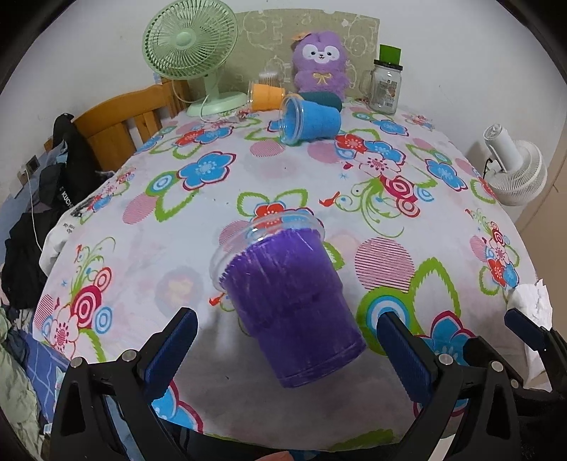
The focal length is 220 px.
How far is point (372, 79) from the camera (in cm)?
37.8
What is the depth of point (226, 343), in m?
0.141
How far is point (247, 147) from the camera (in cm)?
30.7
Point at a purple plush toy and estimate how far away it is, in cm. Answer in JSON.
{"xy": [315, 67], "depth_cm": 39.2}
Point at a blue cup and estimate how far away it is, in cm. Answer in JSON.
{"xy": [304, 120], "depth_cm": 26.2}
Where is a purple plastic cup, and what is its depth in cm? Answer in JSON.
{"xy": [278, 276], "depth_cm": 10.0}
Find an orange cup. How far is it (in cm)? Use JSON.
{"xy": [262, 96], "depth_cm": 37.9}
